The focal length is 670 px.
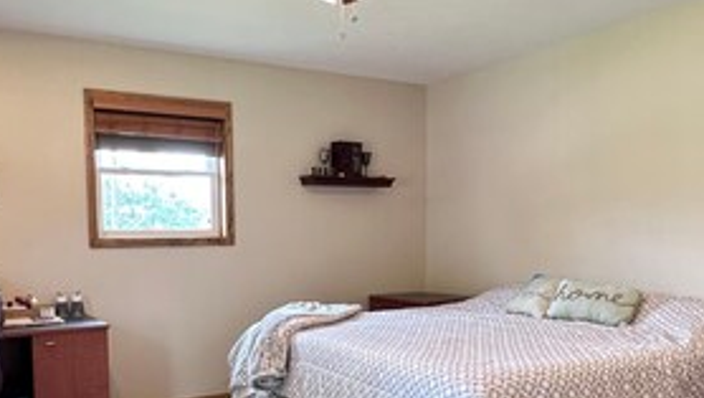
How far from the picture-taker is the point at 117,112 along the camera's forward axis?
170 inches

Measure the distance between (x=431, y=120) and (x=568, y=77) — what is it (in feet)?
4.46

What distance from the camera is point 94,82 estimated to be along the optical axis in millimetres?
4234

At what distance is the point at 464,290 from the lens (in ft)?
17.3

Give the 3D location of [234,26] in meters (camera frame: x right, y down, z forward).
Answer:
(-0.71, -0.99, 4.04)

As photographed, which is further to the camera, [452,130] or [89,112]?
[452,130]

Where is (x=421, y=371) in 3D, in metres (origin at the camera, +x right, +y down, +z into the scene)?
(0.26, 0.67, 2.52)

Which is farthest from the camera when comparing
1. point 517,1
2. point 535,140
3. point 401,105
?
point 401,105

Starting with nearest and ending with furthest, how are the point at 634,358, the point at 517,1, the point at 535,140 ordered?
the point at 634,358 < the point at 517,1 < the point at 535,140

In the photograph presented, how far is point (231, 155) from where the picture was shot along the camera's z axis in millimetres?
4687

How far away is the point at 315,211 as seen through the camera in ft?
16.7

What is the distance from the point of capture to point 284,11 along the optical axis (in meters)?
3.80

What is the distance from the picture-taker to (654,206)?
158 inches

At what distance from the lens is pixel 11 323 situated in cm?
350

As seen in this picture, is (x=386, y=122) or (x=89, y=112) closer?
(x=89, y=112)

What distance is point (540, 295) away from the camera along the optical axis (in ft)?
13.0

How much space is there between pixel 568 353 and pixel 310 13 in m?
2.29

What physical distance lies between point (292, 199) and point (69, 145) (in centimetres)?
161

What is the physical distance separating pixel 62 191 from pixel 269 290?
1595 millimetres

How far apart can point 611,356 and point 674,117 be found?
5.91 feet

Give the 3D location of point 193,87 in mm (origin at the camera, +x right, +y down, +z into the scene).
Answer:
(-1086, -733, 4591)

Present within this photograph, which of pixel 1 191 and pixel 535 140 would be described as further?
pixel 535 140

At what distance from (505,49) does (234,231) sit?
7.30ft
